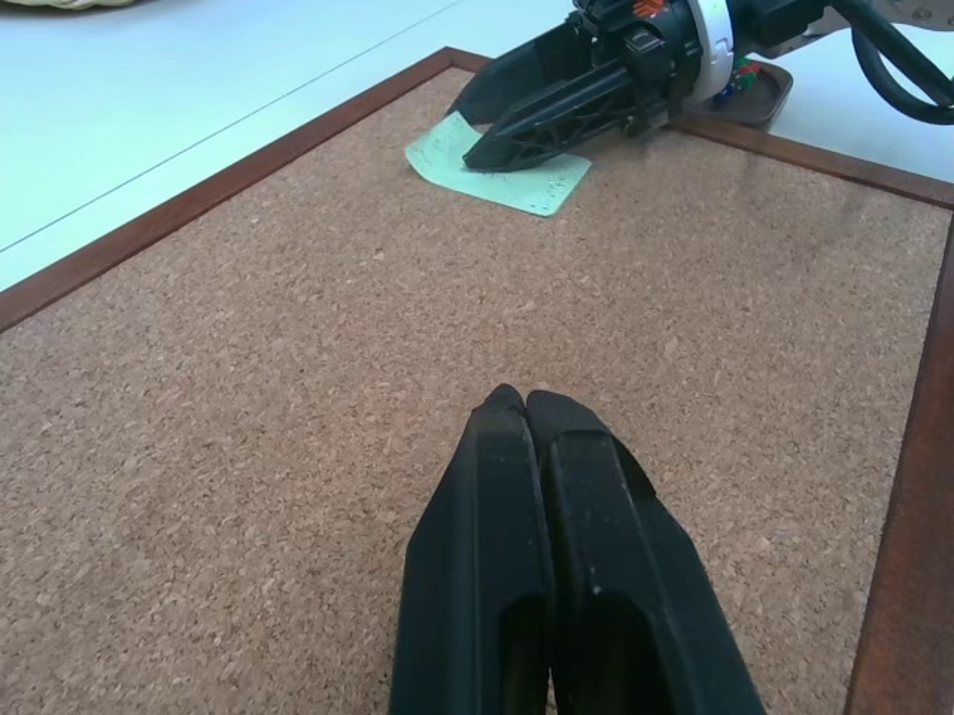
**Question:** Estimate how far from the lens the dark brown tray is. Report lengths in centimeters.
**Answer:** The dark brown tray sits about 30.6 centimeters away.

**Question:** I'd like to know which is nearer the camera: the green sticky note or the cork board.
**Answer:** The cork board is closest.

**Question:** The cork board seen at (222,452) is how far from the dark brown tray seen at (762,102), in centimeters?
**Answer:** Somewhere around 31.0 centimeters.

